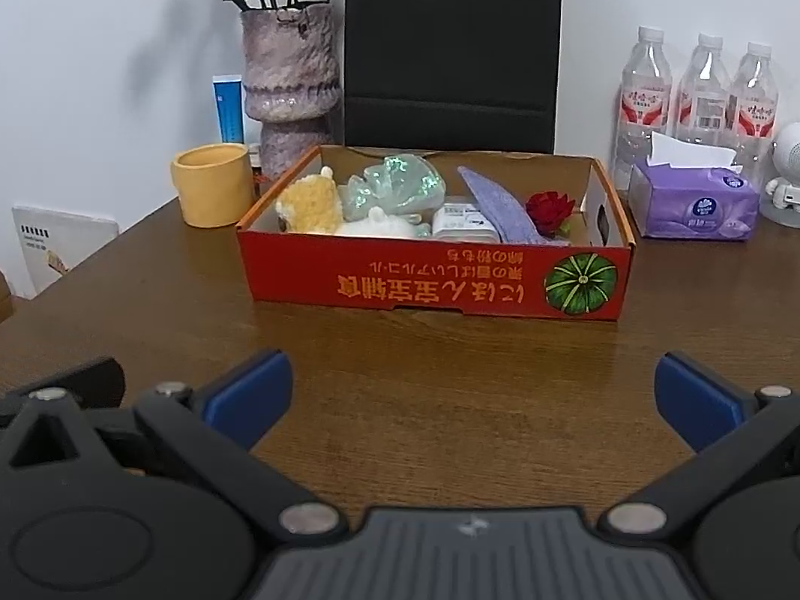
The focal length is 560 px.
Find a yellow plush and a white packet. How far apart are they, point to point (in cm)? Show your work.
Yellow plush: pixel (310, 207), depth ≈ 46.8 cm
White packet: pixel (464, 221), depth ≈ 52.8 cm
Offset across the image ≈ 13.3 cm
Depth offset = 52.8 − 46.8 = 6.0 cm
Total distance = √(offset across the image² + depth offset²) = √(13.3² + 6.0²) = 14.6 cm
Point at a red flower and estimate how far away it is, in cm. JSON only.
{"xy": [549, 207], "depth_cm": 59.2}
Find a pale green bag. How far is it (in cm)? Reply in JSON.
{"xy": [399, 184], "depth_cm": 50.9}
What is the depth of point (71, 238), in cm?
100.8
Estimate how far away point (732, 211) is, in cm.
58.1
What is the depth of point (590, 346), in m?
0.425
